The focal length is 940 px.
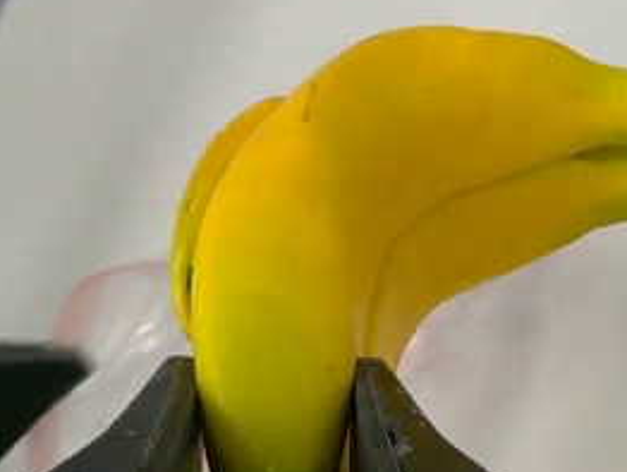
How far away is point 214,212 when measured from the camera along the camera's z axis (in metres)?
0.137

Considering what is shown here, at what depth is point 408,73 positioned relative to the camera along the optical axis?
0.531 ft

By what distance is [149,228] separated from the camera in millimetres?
684

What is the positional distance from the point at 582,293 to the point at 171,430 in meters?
0.435

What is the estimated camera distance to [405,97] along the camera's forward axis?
6.26 inches

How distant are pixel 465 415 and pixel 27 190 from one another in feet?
1.408

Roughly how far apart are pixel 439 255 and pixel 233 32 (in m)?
0.584

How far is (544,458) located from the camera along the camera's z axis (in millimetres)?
486

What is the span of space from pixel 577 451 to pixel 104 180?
1.372ft

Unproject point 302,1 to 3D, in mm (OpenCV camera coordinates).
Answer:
(-8, -175, 704)

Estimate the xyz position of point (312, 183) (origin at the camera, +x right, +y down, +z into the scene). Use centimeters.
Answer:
(0.0, -0.8, 14.0)

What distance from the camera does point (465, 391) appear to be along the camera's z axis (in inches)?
20.52

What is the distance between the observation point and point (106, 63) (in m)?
0.786

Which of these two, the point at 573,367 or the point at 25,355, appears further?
the point at 573,367

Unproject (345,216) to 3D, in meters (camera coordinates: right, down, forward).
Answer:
(0.005, -0.003, 0.142)

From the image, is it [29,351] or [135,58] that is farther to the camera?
[135,58]

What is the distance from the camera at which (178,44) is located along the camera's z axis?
29.59 inches

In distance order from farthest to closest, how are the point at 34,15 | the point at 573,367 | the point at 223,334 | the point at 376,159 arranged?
the point at 34,15, the point at 573,367, the point at 376,159, the point at 223,334

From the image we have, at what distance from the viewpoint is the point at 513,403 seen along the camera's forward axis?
50.6cm

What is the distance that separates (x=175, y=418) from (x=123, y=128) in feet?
2.146

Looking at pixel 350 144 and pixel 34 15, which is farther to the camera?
pixel 34 15

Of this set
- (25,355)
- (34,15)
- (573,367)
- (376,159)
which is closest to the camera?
(376,159)

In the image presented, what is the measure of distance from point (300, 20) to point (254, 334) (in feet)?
1.949
